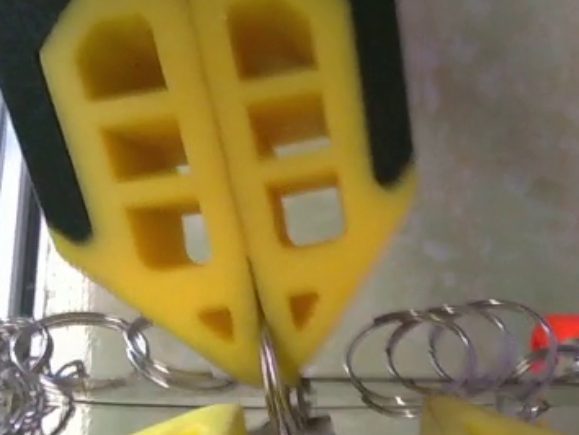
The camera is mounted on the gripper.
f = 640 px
Out of the spot at <143, 393> and the spot at <241, 131>, closest to the camera is the spot at <241, 131>.
The spot at <480, 46> appears at a camera distance of 13.2 inches.
Looking through the camera, the spot at <349, 349> is about 11.2 inches away.
The distance from the spot at <480, 46> to the spot at <550, 169> is 3.0 inches.
Measured from the camera, the spot at <159, 336> is 11.4 inches away.
The straight-line distance between the spot at <241, 131> and the spot at <349, 349> is 8.5 inches.
The camera's distance to the spot at <108, 411> comes out to 11.0 inches.
